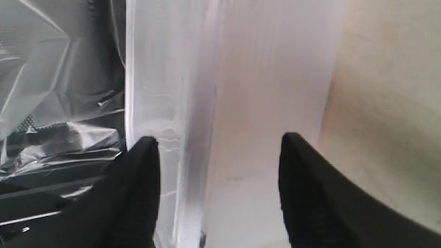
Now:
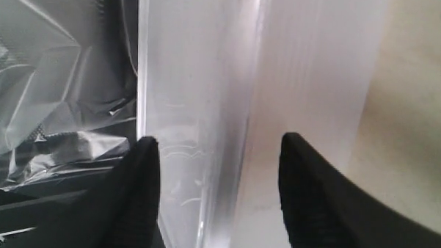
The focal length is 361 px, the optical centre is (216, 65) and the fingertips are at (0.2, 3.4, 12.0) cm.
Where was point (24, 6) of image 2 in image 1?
[17, 2]
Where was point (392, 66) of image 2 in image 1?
[353, 44]
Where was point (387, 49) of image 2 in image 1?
[349, 28]
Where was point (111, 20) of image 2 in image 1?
[101, 15]
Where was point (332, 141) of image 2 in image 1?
[299, 125]
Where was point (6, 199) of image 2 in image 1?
out of view
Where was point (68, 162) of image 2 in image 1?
[58, 153]
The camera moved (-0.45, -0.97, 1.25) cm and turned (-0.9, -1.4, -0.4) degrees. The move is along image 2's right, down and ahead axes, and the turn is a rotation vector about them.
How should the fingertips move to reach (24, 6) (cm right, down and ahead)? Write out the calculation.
Same point in image 1: (17, 2)
Lens distortion: small, but there's too little parallax to triangulate reliably
Depth ≈ 21.1 cm
Right of the camera = (x - centre x) · depth / focal length = (24 - 216) · 21.1 / 361 = -11.2 cm
Down from the camera = (y - centre y) · depth / focal length = (6 - 65) · 21.1 / 361 = -3.4 cm
From the fingertips = (right, down, depth) - fingertips = (-11.2, -3.4, 21.1) - (0.2, 3.4, 12.0) = (-11.4, -6.8, 9.1) cm
Would closing now pinch that exact spot? no
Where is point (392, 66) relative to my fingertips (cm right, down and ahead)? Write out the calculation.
Same point in image 1: (353, 44)
Lens distortion: small
With the camera's turn undone = (353, 44) rotated by (0.9, 1.4, 0.4) degrees = (363, 39)
Parallax in x = 363 - 392 = -29 px
Pixels from centre = 363 - 216 = 147 px
Depth = (focal length · move right - pixels from centre · move ahead) / parallax = (361 · (-0.45) - 147 · 1.25) / (-29) = (-162.45 - 183.75) / (-29) = -346.2 / (-29) = 11.9 cm
Right of the camera = (x - centre x) · depth / focal length = (392 - 216) · 11.9 / 361 = 5.8 cm
Down from the camera = (y - centre y) · depth / focal length = (66 - 65) · 11.9 / 361 = 0.0 cm
From the fingertips = (right, down, depth) - fingertips = (5.8, 0.0, 11.9) - (0.2, 3.4, 12.0) = (5.6, -3.4, -0.1) cm
Would closing now pinch that exact spot? no
